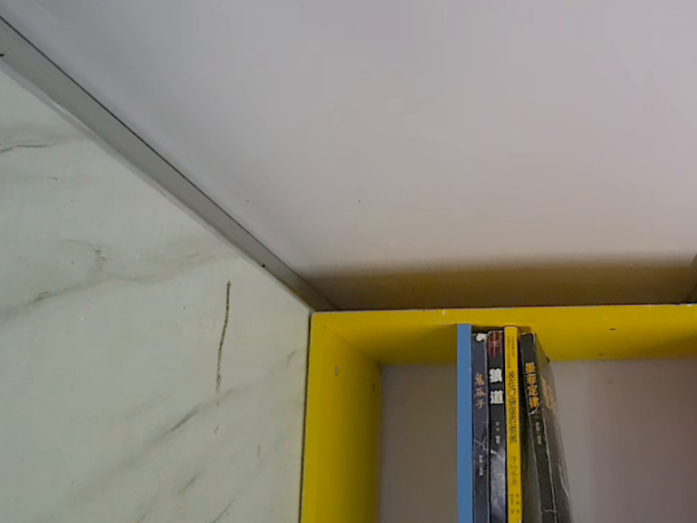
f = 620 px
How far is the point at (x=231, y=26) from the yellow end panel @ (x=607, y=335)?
41 centimeters.
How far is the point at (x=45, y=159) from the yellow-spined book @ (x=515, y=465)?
38 centimeters.
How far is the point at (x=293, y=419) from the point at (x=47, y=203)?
27 centimeters.
